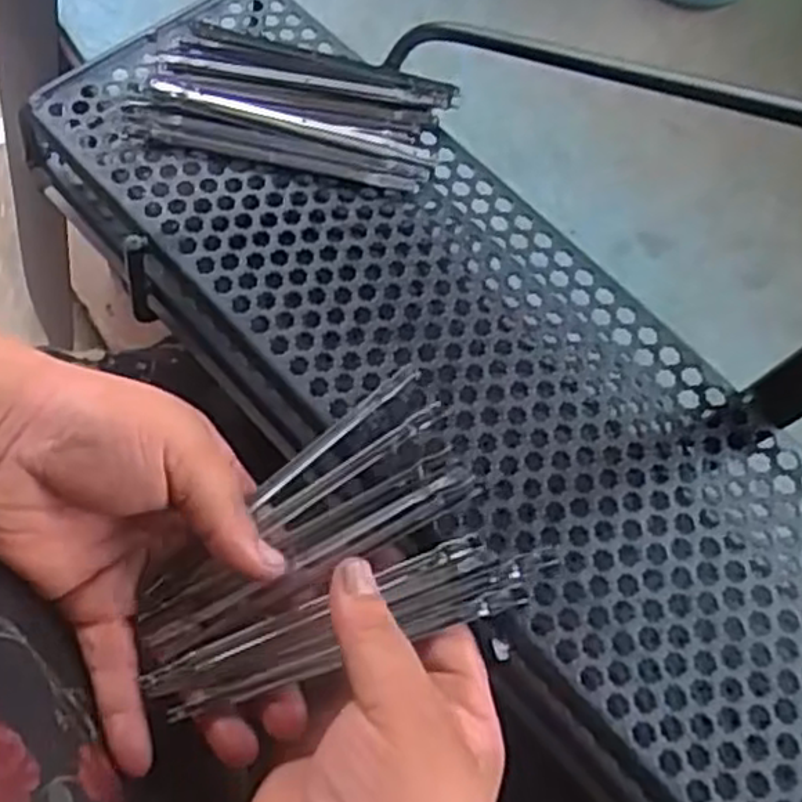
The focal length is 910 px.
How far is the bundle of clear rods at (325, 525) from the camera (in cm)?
33.8
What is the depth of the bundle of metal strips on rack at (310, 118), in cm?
41.9
